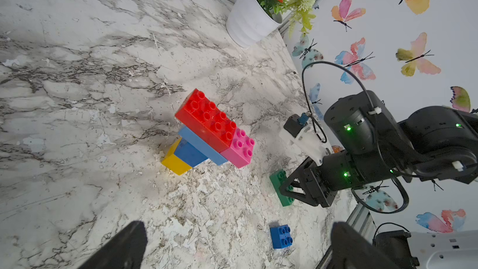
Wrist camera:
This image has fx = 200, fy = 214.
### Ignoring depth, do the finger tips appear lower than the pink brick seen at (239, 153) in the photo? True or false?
True.

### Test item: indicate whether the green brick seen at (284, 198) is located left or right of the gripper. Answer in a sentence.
Measured against the claw, the green brick seen at (284, 198) lies right.

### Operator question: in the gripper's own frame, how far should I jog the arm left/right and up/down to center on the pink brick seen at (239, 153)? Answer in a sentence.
In the gripper's frame, pointing the fingers straight at the pink brick seen at (239, 153) calls for a shift of 0.003m to the right and 0.047m down.

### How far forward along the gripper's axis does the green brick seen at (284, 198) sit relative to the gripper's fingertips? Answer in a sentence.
Looking down the gripper's axis, the fingertips are behind the green brick seen at (284, 198) by 0.228m.

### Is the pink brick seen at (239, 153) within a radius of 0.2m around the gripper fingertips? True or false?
True

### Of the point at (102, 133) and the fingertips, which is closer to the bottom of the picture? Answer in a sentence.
The fingertips are closer to the bottom edge than the point at (102, 133).

